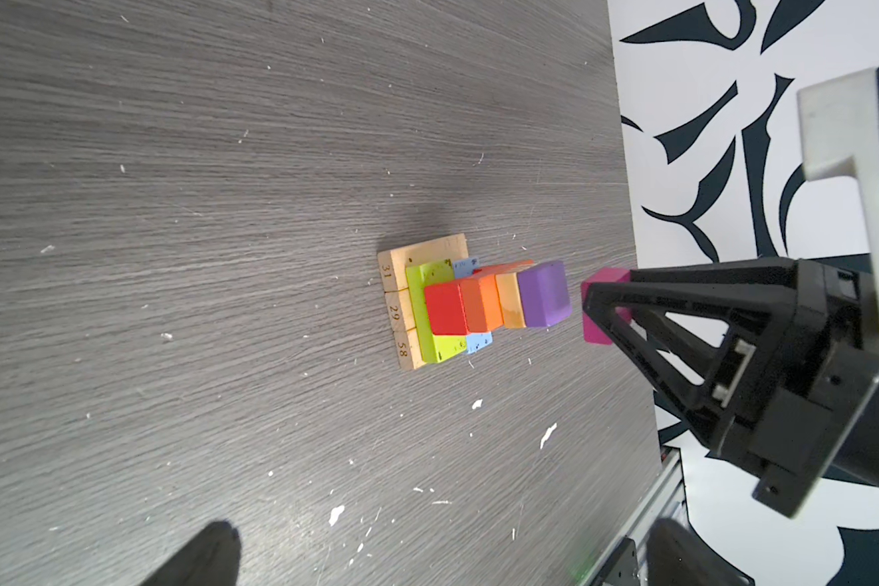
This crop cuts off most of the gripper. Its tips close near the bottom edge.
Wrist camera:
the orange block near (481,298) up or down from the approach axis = down
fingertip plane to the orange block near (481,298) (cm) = 16
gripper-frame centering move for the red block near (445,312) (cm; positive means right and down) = [1, 4]
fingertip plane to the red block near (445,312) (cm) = 17
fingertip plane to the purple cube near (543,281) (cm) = 16
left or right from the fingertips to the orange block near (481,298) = right
